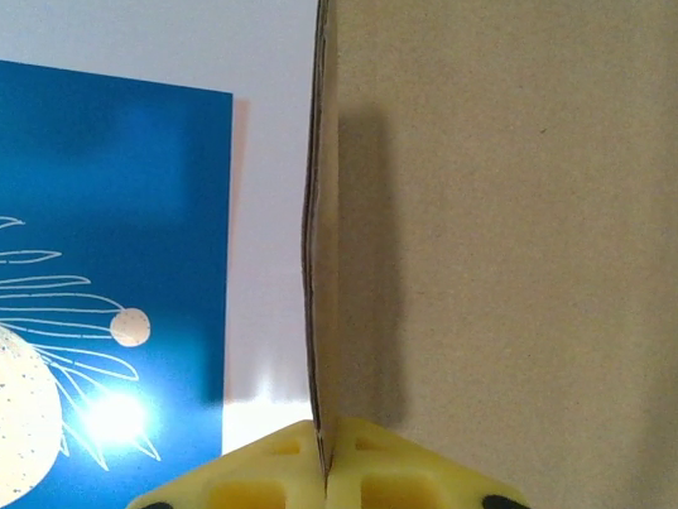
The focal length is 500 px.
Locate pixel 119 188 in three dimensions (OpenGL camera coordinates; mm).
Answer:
(-200, 60, -445)

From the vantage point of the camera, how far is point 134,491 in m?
0.456

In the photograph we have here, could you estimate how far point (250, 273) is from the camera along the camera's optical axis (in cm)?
49.3

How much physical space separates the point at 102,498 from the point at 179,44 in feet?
1.408

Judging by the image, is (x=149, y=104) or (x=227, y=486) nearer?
(x=227, y=486)

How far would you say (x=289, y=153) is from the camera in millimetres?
503

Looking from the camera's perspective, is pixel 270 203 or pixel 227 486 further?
pixel 270 203

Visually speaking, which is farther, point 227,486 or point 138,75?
point 138,75

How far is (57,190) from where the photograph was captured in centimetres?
42.5

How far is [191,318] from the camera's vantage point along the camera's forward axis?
47.3 centimetres

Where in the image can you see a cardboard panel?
(522, 238)

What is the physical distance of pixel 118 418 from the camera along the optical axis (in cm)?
44.9

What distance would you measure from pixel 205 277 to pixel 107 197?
0.114m

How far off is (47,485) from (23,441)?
1.82 inches

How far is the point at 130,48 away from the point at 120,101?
50 millimetres

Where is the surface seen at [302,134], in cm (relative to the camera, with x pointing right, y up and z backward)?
(-3.8, 12.2, -50.7)

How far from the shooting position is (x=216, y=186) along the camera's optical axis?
478 millimetres

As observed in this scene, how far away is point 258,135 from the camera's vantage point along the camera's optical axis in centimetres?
49.2
